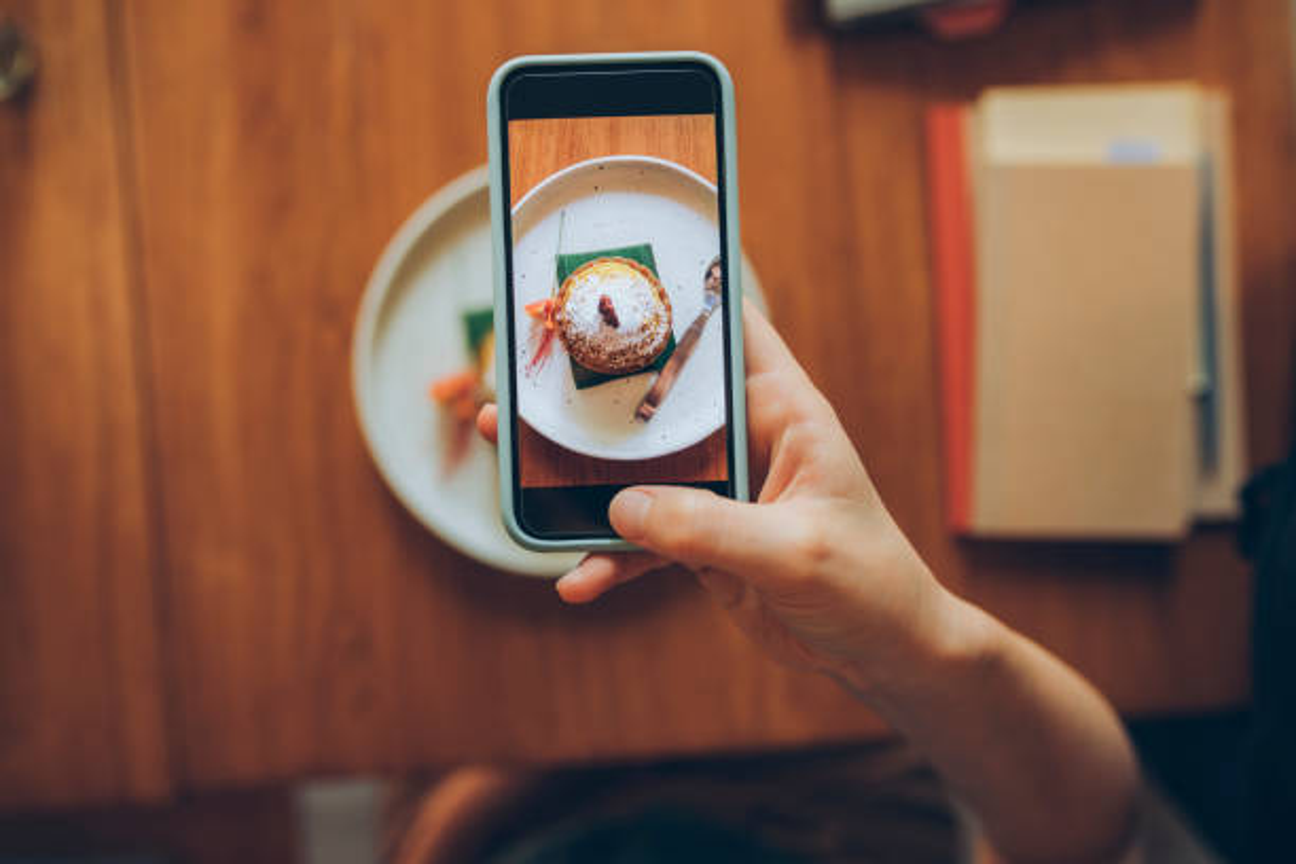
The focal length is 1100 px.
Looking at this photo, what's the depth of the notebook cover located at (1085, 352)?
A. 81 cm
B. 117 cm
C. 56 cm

C

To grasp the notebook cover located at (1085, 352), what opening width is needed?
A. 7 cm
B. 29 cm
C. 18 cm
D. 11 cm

D

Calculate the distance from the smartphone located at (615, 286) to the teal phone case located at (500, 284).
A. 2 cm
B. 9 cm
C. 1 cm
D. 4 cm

D

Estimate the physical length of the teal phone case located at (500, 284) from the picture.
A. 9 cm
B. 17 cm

B

